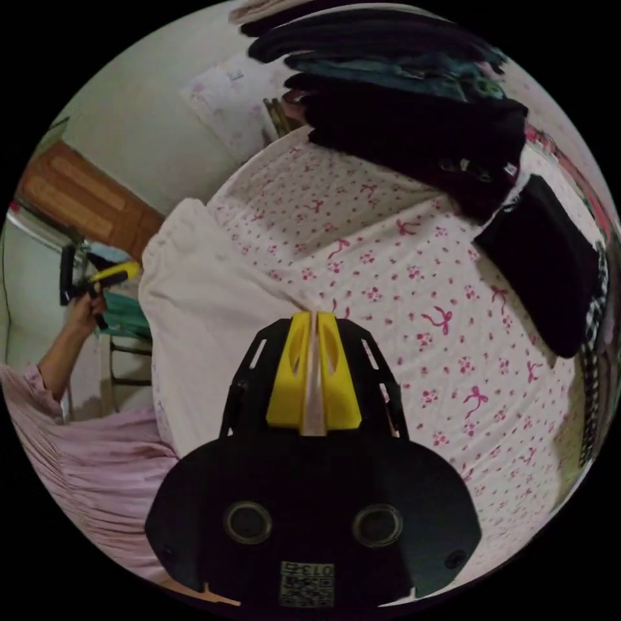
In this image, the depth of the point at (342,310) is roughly 25.4 cm.
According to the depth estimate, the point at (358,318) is 24.5 cm from the camera.
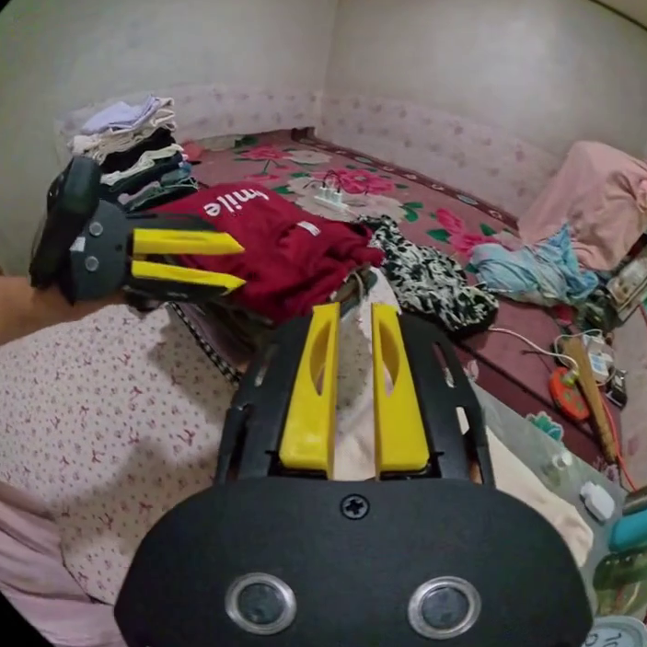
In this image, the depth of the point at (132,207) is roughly 66.6 cm.
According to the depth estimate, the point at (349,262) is 32.3 cm from the camera.
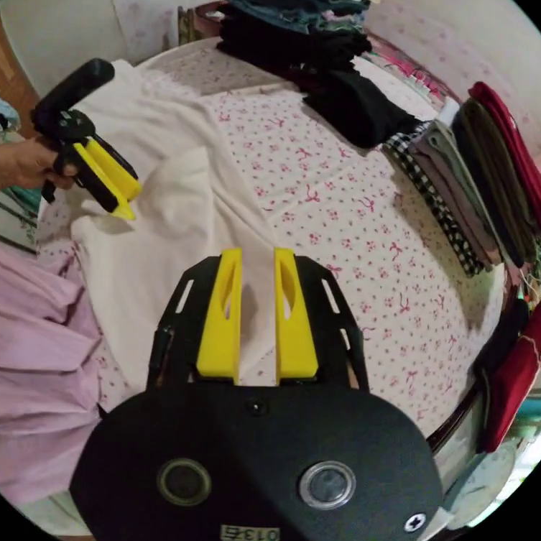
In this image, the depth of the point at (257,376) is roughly 31.0 cm.
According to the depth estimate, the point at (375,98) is 40.7 cm from the camera.
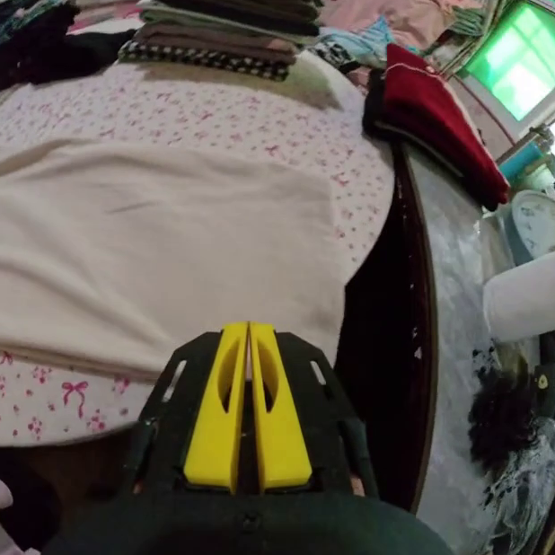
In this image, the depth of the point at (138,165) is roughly 34.1 cm.
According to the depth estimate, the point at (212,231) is 32.3 cm from the camera.
